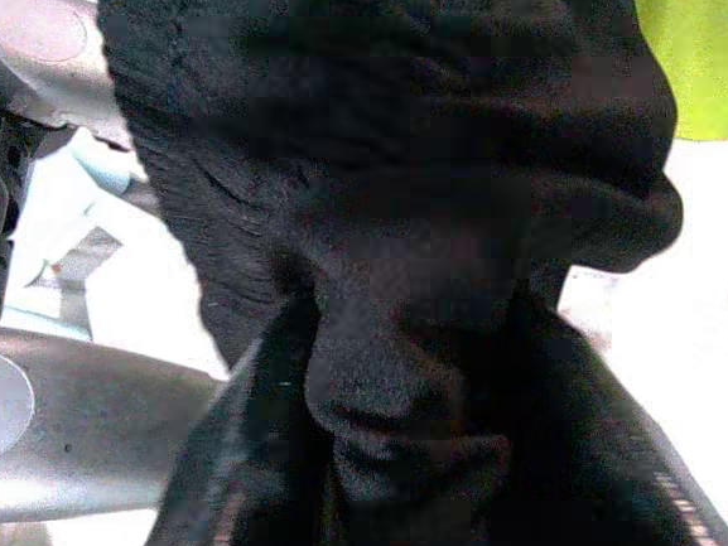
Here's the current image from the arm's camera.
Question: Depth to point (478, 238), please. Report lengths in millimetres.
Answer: around 64 millimetres

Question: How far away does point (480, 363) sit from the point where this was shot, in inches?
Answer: around 2.7 inches

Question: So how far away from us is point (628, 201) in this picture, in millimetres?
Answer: around 85 millimetres

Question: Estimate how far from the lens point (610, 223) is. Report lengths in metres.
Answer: around 0.083 metres

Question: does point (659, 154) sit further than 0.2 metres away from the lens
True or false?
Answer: false

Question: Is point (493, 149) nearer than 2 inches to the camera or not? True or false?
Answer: false

